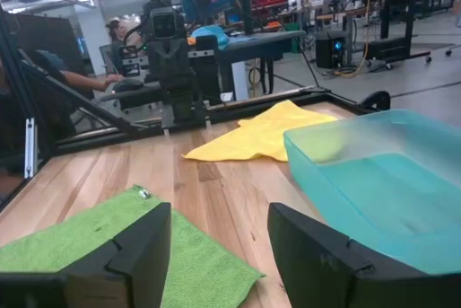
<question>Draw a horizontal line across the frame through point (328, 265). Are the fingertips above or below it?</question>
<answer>In the frame, the fingertips are above point (328, 265).</answer>
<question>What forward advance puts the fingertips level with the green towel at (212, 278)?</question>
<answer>13.9 centimetres more.</answer>
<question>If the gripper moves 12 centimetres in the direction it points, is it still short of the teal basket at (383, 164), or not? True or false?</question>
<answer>true</answer>
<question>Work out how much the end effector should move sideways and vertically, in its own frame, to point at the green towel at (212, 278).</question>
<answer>It's 1.0 centimetres to the right and 15.7 centimetres down.</answer>
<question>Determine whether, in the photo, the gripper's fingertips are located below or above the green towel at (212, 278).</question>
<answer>In the photo, the gripper's fingertips are above the green towel at (212, 278).</answer>
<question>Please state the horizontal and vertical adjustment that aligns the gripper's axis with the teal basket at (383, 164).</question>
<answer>In the gripper's frame, pointing the fingers straight at the teal basket at (383, 164) calls for a shift of 27.0 centimetres to the right and 9.5 centimetres down.</answer>
